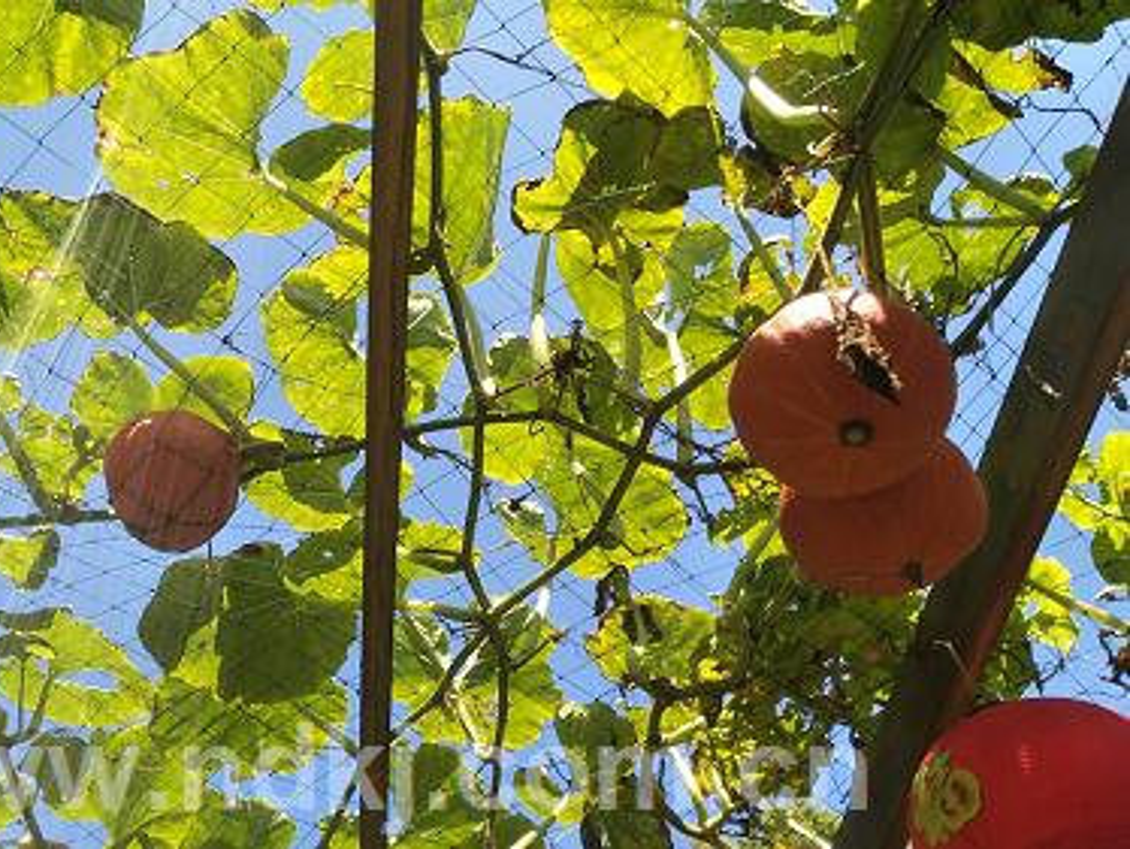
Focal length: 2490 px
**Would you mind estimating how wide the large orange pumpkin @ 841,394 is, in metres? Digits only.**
0.22

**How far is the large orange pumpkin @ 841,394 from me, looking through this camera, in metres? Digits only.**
2.41

